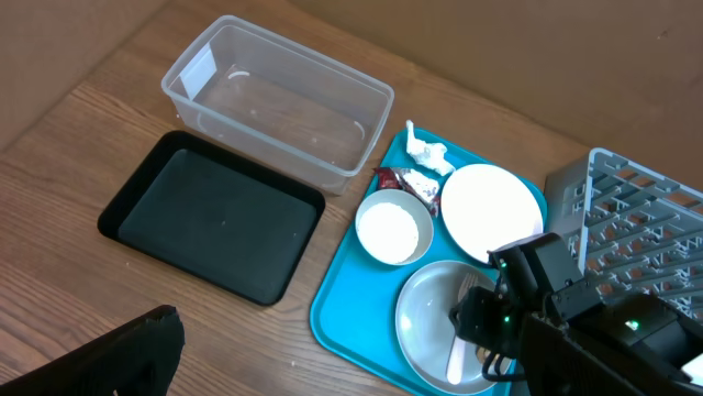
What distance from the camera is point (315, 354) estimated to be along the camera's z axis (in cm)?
48.7

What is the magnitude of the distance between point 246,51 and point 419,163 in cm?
36.1

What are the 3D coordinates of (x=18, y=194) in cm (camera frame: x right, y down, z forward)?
(-47.7, -0.7, 50.4)

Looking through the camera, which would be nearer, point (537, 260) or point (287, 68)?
point (537, 260)

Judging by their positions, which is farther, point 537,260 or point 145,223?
point 145,223

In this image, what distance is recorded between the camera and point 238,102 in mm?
630

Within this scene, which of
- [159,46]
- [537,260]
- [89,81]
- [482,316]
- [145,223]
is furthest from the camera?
[159,46]

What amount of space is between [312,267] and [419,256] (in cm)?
16.0

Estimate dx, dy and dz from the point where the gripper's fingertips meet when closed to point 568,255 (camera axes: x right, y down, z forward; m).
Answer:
(0.216, 0.023, 0.258)

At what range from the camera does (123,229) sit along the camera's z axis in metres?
0.508

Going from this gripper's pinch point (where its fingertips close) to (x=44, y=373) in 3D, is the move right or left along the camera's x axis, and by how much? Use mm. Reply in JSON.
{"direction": "left", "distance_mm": 50}

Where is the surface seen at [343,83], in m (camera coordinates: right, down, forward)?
(-0.016, -0.196, 0.604)

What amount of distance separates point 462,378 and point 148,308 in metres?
0.444

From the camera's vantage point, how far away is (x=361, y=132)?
25.64 inches

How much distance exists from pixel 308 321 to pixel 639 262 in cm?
58.2

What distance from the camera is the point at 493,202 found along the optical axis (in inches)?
24.80

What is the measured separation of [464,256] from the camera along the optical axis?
0.581 m

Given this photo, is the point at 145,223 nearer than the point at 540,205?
Yes

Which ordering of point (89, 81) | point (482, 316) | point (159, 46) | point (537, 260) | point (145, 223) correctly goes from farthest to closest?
1. point (159, 46)
2. point (89, 81)
3. point (145, 223)
4. point (482, 316)
5. point (537, 260)

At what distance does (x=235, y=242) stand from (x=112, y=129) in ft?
0.919

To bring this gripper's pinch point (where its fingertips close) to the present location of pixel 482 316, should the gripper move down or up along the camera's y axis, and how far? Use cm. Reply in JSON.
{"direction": "down", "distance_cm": 10.8}

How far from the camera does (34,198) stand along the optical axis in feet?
1.659

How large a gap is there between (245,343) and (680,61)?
2.521 feet

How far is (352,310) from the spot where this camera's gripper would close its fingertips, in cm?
44.0

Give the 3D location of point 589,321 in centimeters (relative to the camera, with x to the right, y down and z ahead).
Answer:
(20.1, 10.4, 30.0)

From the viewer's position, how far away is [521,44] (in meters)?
0.627

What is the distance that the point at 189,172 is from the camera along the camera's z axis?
560 millimetres
